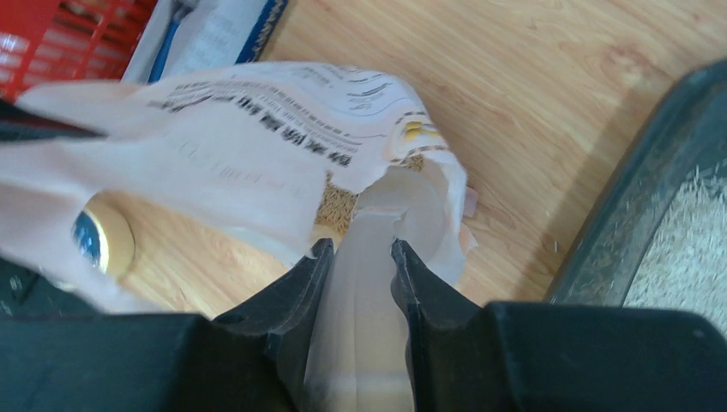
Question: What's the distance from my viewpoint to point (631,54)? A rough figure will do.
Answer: Estimated at 32 cm.

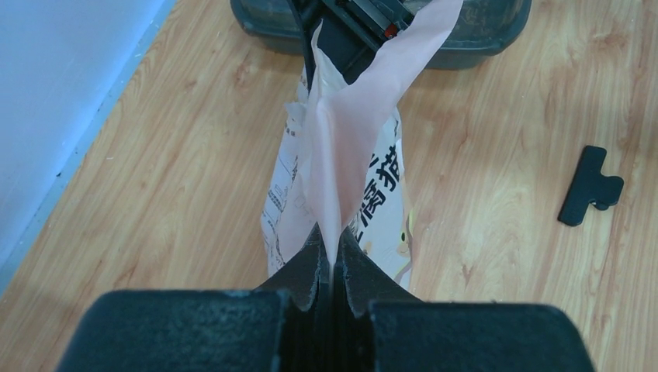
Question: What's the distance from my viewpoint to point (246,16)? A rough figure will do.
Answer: Estimated at 39 cm.

